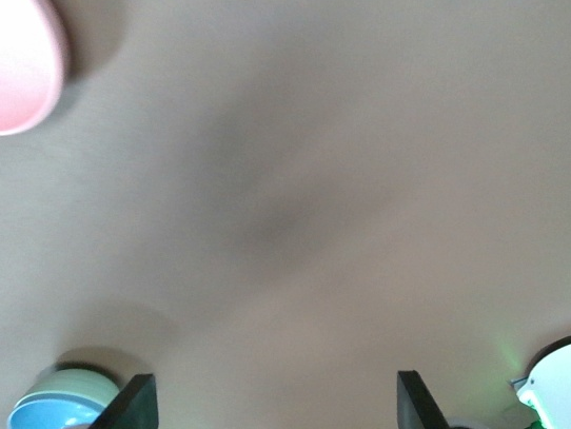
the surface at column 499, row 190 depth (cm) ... 38.7
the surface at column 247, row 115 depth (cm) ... 35.5
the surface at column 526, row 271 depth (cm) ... 44.6
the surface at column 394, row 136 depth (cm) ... 35.9
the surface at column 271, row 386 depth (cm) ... 58.6
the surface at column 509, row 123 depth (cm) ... 34.8
